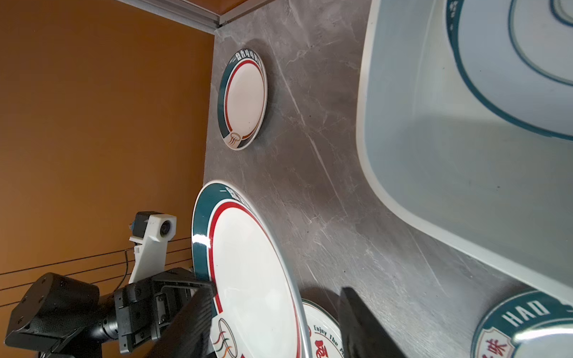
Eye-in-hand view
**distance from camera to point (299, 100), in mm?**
around 401 millimeters

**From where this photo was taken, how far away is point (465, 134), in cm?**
around 23.4 centimeters

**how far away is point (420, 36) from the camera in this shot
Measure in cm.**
around 23.5 centimeters

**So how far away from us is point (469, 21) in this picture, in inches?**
around 7.9 inches

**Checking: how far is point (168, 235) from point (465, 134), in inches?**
around 14.1 inches

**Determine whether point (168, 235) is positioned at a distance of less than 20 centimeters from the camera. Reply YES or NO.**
NO

